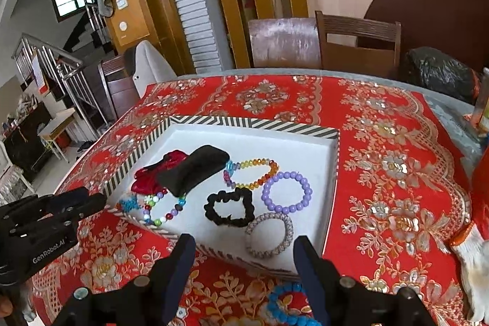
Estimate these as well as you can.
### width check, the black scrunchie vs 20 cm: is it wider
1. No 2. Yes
1

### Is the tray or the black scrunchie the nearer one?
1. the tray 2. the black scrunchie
2

